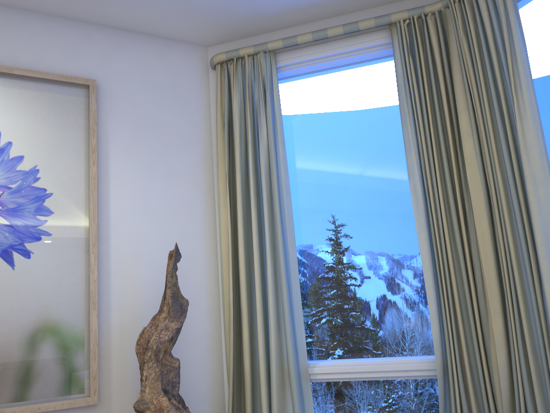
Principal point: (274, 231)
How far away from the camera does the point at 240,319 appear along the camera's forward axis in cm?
227

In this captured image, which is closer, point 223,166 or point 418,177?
point 418,177

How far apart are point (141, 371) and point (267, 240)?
0.79m

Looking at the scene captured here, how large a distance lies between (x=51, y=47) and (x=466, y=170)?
195 cm

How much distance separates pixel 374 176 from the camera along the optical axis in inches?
90.3

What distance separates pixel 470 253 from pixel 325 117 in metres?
0.96

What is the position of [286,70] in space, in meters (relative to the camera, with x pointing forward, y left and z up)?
(2.45, -0.06, 0.83)

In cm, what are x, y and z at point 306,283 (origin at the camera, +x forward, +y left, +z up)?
(231, -16, -25)

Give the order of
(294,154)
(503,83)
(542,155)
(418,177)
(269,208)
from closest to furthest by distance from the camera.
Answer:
1. (542,155)
2. (503,83)
3. (418,177)
4. (269,208)
5. (294,154)

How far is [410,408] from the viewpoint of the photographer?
6.71ft

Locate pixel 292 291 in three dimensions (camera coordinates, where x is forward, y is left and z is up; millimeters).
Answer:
(2219, -81, -276)

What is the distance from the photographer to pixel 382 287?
7.25 ft

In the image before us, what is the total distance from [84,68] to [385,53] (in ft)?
4.78

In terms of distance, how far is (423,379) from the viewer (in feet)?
6.72

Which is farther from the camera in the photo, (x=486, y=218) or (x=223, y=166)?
(x=223, y=166)

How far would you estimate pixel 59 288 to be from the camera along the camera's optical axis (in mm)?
2024

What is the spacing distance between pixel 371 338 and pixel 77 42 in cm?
196

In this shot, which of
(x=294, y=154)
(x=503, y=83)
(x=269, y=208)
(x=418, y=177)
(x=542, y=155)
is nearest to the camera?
(x=542, y=155)

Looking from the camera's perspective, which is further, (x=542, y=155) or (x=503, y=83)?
(x=503, y=83)

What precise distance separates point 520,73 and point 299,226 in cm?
114

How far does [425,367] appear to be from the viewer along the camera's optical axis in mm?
2037

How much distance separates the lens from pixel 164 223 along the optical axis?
2293mm

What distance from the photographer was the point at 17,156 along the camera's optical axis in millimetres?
2044
